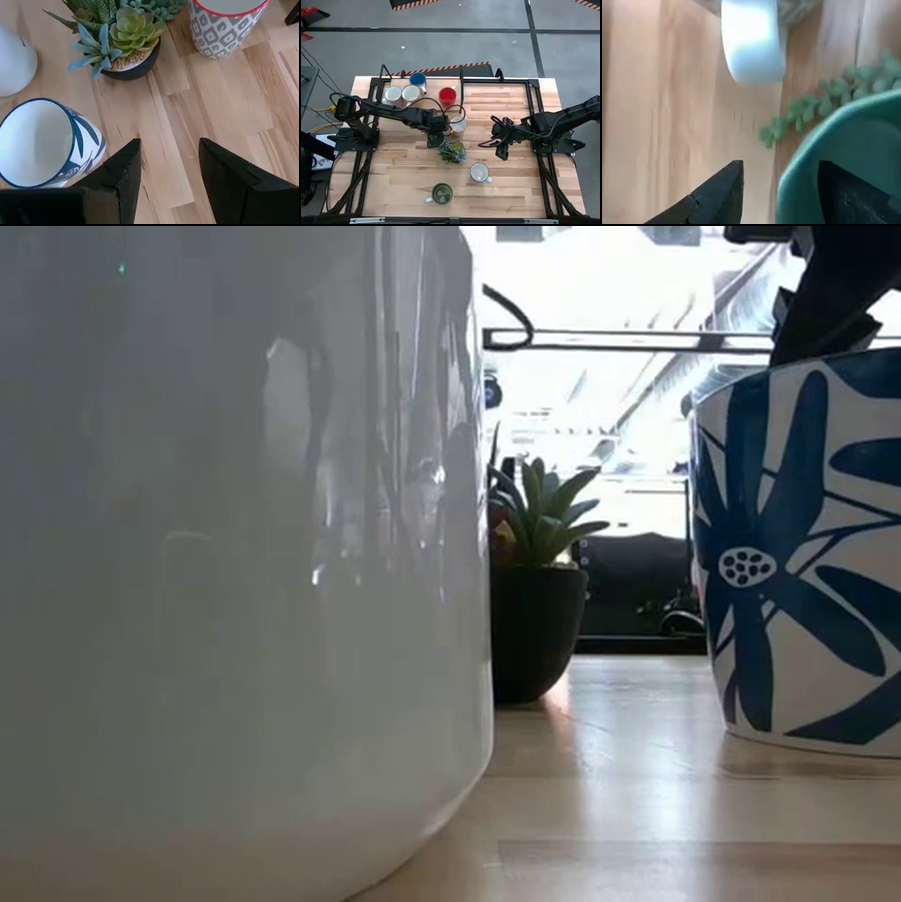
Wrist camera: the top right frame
Question: how far between point [792, 135] and point [707, 65]
I need it in cm.
Answer: Around 7.2 centimeters.

Question: depth check: point [761, 61] beyond point [707, 65]? True or false?
Answer: false

Question: distance from point [690, 157] to point [871, 192]? I need it in cm.
Answer: Estimated: 13.5 centimeters.

Question: Can you tell me which is farther away, point [792, 135] or point [871, 192]?
Answer: It's point [792, 135].

Question: From the camera, how far is point [631, 123]? I need it in cm.
Answer: Approximately 19.5 centimeters.

Question: In three-dimensional space, how far apart are point [780, 85] and point [761, 61]? I need it in cm.
Answer: My estimate is 8.9 centimeters.

